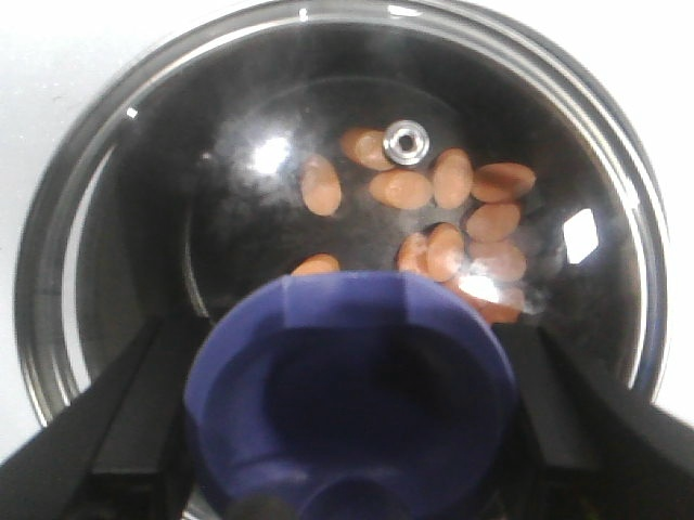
Looking through the camera, the surface at (x=140, y=133) is about 6 in away.
Looking through the camera, the surface at (x=619, y=291) is about 6 in away.
Looking through the camera, the surface at (x=210, y=471) is about 3 in away.
Looking through the camera, the surface at (x=141, y=496) is about 3 in away.
Looking through the camera, the surface at (x=190, y=475) is about 3 in away.
